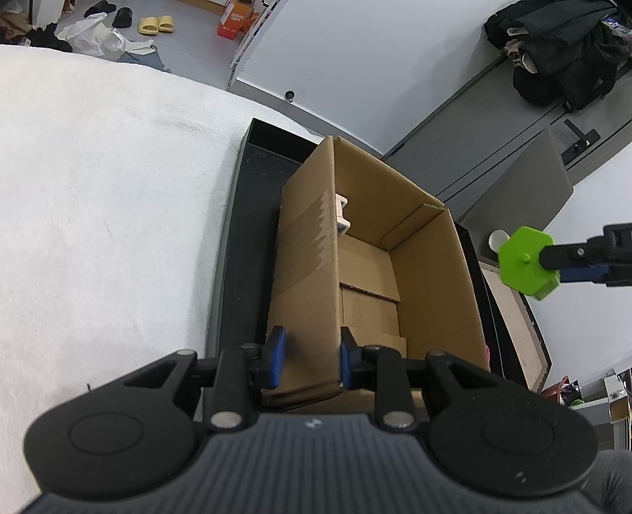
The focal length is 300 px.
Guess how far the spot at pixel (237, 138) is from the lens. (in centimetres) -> 31.2 cm
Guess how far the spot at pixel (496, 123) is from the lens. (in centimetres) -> 99.7 cm
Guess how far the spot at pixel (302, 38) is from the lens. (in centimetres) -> 99.2 cm
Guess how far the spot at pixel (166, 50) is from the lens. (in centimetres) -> 105.1 cm
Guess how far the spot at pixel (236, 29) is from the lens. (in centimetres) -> 138.3 cm
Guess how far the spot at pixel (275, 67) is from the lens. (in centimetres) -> 111.0 cm
